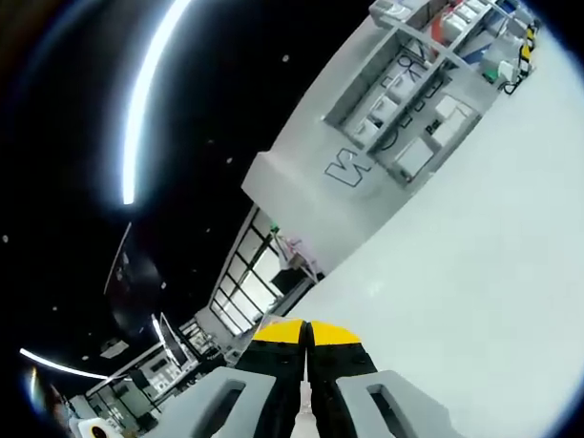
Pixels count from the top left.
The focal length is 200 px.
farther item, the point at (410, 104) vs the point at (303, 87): the point at (303, 87)
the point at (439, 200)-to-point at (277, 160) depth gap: 2.5 metres
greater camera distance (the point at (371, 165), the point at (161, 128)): the point at (371, 165)
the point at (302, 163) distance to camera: 2.8 metres
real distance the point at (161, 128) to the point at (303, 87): 2.0 metres
